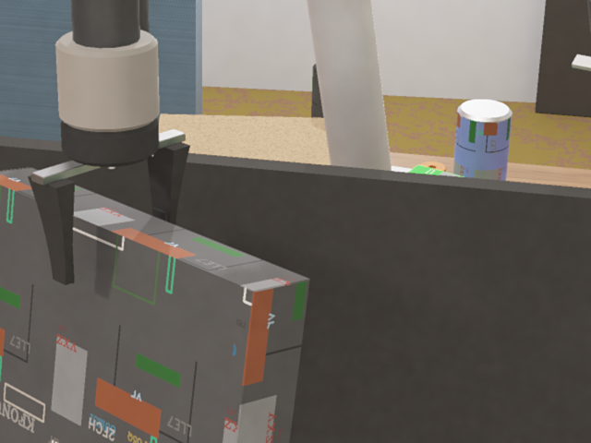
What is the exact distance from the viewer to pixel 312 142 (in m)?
2.011

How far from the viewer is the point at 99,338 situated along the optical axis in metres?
1.161

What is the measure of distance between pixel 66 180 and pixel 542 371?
53.1cm

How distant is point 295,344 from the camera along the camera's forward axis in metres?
1.093

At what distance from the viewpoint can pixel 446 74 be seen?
4.565 metres

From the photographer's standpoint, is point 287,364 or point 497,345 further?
point 497,345

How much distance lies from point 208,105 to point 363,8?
300.8cm

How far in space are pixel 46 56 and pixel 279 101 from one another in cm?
129.9

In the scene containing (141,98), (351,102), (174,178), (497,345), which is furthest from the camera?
(351,102)

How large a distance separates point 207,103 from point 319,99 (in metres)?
2.423

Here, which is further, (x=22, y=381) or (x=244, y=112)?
(x=244, y=112)

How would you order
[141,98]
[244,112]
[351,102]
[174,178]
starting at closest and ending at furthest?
1. [141,98]
2. [174,178]
3. [351,102]
4. [244,112]

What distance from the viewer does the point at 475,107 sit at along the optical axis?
202.6 centimetres

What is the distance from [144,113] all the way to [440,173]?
911mm

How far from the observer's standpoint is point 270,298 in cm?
106.2

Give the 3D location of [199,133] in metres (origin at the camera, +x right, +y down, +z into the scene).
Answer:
(-0.118, -0.108, 2.028)

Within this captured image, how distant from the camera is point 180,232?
1156mm

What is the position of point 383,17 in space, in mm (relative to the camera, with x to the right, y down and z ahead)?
(239, -555, 4505)

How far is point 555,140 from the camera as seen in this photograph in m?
4.346

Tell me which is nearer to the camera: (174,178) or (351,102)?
(174,178)

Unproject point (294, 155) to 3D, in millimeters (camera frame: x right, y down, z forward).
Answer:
(-2, -79, 1975)

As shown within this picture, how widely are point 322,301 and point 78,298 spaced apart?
0.332m

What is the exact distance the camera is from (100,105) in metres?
1.084
